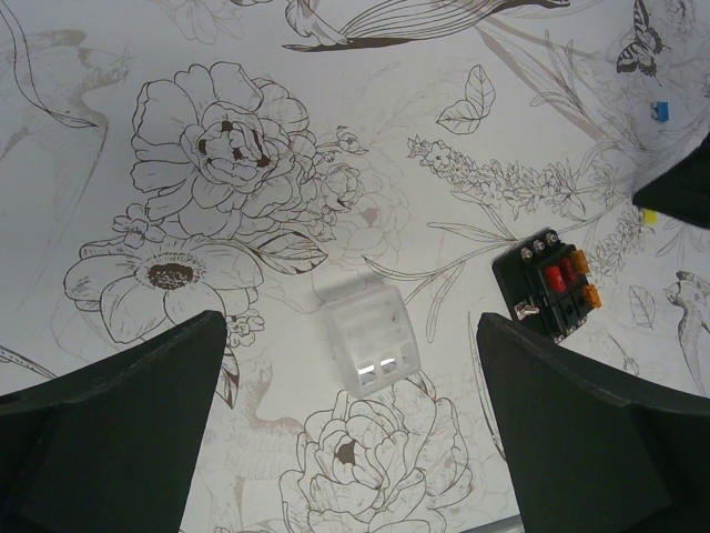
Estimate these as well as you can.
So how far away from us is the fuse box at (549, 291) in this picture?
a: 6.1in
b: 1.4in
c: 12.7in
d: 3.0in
c: 12.7in
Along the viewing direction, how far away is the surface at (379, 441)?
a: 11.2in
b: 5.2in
a: 11.2in
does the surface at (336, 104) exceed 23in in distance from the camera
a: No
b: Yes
a: No
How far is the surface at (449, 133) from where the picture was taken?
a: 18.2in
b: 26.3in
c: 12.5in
c: 12.5in
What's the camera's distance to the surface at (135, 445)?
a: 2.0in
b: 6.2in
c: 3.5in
c: 3.5in
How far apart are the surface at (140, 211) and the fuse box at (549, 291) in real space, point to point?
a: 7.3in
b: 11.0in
b: 11.0in
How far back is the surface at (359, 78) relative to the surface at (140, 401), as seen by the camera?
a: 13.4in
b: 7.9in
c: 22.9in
b: 7.9in
